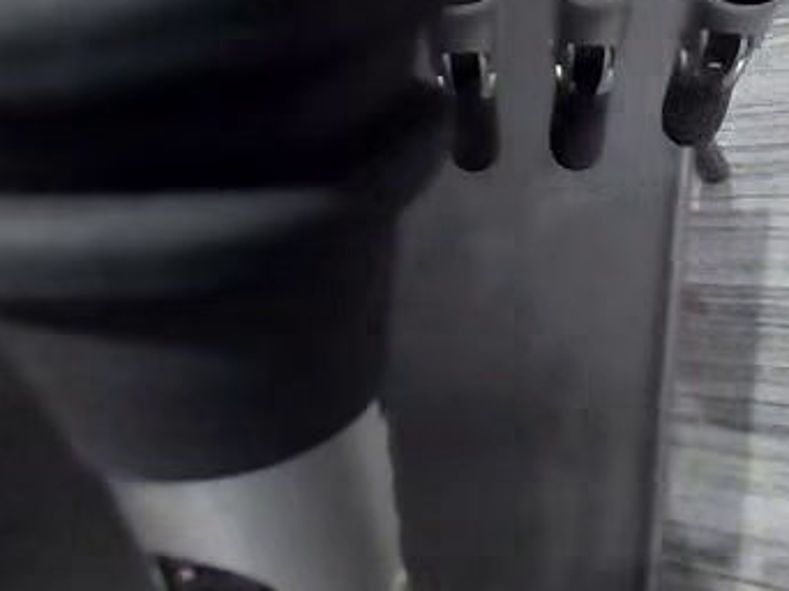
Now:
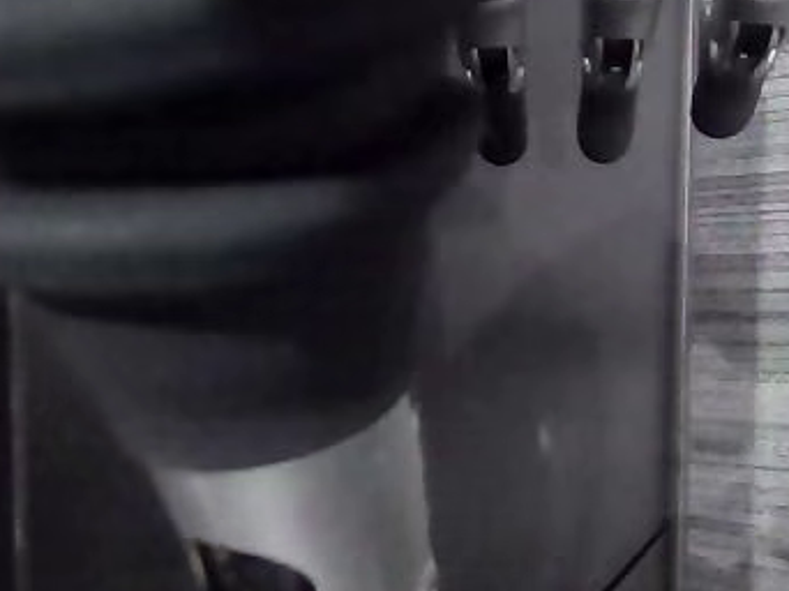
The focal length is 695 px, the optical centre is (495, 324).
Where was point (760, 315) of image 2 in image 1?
[749, 425]
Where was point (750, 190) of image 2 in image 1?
[746, 301]
